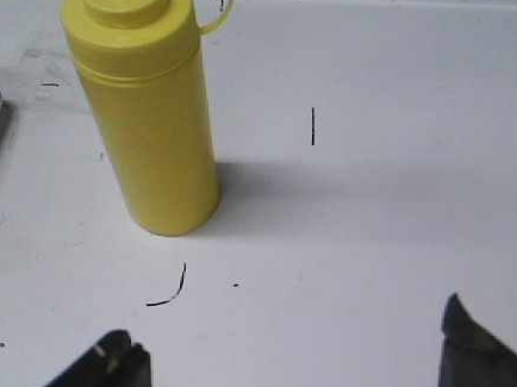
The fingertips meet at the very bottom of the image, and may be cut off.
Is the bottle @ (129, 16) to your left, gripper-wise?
yes
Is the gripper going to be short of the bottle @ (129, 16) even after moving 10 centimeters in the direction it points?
yes
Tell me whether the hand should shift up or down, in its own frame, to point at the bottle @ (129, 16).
up
